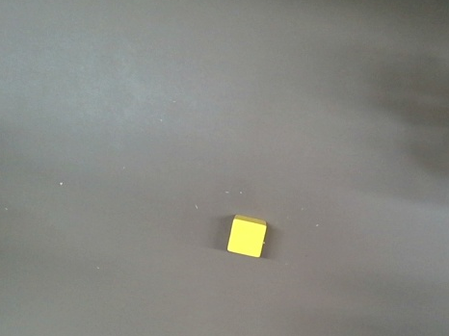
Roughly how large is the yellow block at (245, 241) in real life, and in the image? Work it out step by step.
True size: about 5.7 cm
Edge pixels: (243, 254), (250, 218)
Size in the image = sqrt((250 - 243)^2 + (254 - 218)^2) = 37 px
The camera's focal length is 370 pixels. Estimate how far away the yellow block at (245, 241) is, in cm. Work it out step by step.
Distance = focal length * true size / size in the image = 370 * 5.7 / 37 = 57.0 cm
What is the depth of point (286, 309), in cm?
61.5
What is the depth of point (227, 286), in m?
0.61
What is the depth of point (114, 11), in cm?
54.9
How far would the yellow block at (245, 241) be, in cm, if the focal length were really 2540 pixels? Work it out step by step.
Distance = focal length * true size / size in the image = 2540 * 5.7 / 37 = 391.3 cm
